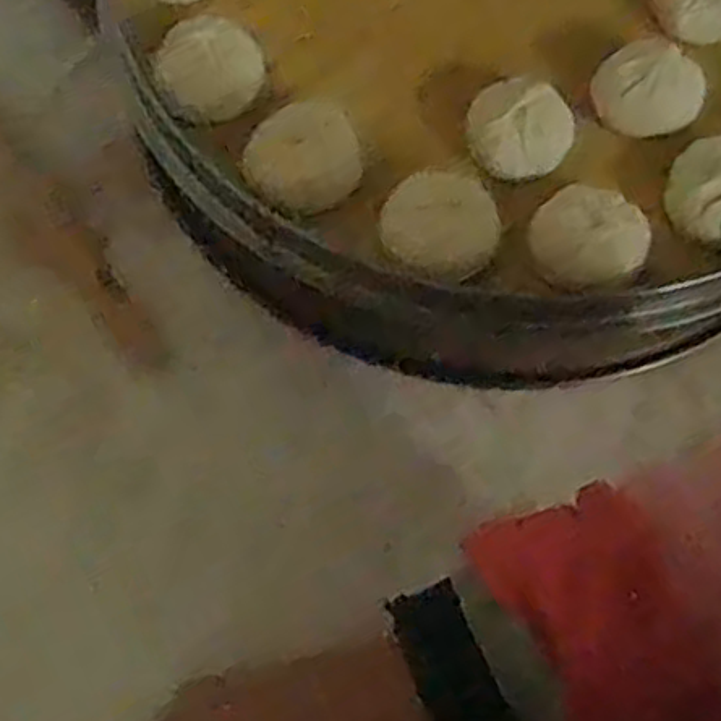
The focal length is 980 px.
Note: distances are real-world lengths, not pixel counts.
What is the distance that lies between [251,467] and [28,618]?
0.147 metres

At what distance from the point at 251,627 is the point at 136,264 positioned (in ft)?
0.738

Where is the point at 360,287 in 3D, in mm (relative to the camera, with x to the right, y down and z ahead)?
(0, -39, 518)

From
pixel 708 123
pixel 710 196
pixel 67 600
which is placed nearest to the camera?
pixel 710 196

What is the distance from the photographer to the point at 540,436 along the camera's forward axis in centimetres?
58.5

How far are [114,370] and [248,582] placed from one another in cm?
14.8

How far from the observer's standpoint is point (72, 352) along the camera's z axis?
1.933 ft

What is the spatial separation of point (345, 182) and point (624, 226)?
0.148 metres

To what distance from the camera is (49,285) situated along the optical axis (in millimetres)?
589

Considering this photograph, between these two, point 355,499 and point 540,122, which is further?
point 355,499

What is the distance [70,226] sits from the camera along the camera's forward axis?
1.959 ft

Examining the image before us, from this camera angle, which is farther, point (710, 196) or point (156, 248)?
point (156, 248)

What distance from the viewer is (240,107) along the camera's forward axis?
1.779 ft

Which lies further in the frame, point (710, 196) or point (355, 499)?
point (355, 499)

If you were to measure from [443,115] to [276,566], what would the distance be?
0.922ft

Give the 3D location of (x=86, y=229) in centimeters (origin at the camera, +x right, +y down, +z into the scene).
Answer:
(-16.8, -8.1, 59.9)

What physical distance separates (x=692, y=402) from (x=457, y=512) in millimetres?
166

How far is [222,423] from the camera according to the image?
599 millimetres

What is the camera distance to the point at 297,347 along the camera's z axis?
60.0 centimetres

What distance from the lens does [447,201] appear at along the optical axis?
524 millimetres

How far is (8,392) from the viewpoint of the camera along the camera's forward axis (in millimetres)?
576

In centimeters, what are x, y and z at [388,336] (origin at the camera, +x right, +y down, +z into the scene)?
(1.6, -1.5, 57.6)

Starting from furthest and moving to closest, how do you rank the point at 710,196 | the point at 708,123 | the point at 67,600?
1. the point at 708,123
2. the point at 67,600
3. the point at 710,196
